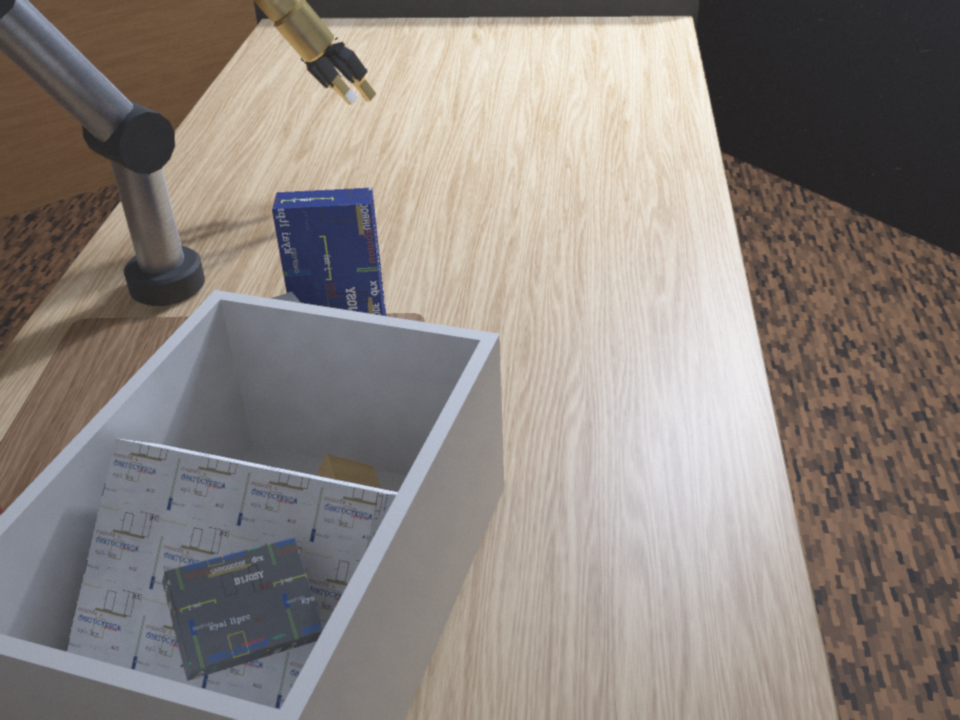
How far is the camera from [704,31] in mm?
3318

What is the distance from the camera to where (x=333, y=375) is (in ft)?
2.972

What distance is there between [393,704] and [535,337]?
0.500 m

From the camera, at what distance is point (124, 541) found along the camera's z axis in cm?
74.1

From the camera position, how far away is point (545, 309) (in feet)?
3.833

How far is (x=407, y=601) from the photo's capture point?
2.335 feet

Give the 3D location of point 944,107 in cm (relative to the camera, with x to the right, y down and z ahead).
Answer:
(122.8, -66.8, 274.6)

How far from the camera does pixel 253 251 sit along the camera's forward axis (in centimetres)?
129.6

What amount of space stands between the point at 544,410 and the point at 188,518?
0.403m

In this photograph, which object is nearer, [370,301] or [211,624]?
[211,624]

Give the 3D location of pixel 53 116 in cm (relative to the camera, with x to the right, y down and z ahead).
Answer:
(-132.3, -75.5, 322.1)

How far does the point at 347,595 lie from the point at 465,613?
0.221 m

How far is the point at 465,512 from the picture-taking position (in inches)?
32.37

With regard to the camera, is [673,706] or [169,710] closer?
[169,710]

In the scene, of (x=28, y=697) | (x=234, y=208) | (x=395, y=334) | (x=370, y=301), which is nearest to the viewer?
(x=28, y=697)

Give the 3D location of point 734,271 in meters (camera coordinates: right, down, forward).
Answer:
(0.298, -0.104, 1.217)

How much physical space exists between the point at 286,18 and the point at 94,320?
43.0 cm

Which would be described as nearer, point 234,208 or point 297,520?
point 297,520

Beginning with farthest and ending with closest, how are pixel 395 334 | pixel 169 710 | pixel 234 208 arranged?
pixel 234 208
pixel 395 334
pixel 169 710

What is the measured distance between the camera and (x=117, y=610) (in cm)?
73.4

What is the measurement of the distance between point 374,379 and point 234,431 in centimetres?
15.6

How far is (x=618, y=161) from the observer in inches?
57.47

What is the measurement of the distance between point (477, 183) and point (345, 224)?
44.3cm
